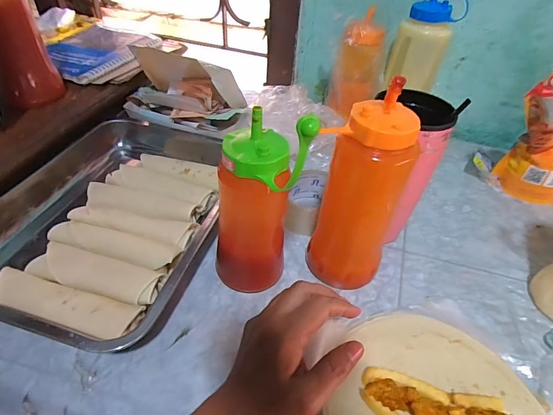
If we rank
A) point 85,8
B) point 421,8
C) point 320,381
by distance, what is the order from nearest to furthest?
point 320,381
point 421,8
point 85,8

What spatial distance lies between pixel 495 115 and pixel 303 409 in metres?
0.649

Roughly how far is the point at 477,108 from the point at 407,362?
53.4 centimetres

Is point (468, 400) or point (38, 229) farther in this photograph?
point (38, 229)

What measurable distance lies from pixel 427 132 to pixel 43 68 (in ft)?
1.681

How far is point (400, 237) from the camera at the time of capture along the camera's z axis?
19.13 inches

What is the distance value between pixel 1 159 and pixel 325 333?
41.8cm

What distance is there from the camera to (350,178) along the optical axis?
334 millimetres

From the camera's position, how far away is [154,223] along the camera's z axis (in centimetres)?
42.8

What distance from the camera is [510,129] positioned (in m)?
0.667

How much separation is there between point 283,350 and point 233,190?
145mm

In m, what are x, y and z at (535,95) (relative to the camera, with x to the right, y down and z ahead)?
(0.325, -0.141, 0.450)

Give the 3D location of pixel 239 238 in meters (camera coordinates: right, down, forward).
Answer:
(-0.037, 0.031, 0.361)

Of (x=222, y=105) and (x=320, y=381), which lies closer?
(x=320, y=381)

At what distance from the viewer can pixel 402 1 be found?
1.912 feet

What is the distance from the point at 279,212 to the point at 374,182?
9.4cm

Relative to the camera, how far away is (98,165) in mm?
557

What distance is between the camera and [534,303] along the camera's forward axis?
1.371 ft

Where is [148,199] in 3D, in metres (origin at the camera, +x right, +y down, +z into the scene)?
(-0.163, -0.010, 0.457)

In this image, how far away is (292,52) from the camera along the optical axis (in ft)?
2.294

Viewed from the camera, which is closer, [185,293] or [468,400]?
[468,400]

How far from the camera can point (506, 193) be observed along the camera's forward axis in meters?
0.570

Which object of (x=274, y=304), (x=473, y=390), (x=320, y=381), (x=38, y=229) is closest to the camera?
(x=320, y=381)
